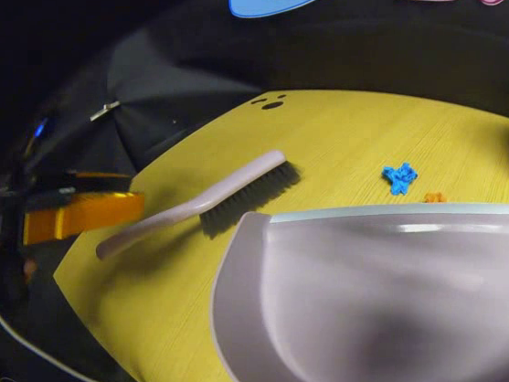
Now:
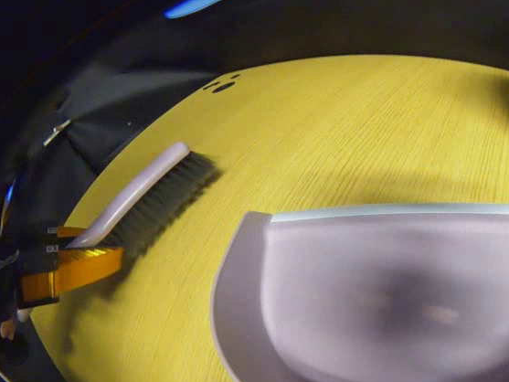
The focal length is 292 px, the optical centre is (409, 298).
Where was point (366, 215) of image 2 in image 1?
moved
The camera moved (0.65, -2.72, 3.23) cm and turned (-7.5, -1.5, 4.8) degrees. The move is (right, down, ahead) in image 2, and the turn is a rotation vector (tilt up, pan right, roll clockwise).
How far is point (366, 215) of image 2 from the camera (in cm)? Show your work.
Match in image 1: it moved, so can't triangulate
Depth: about 17.9 cm
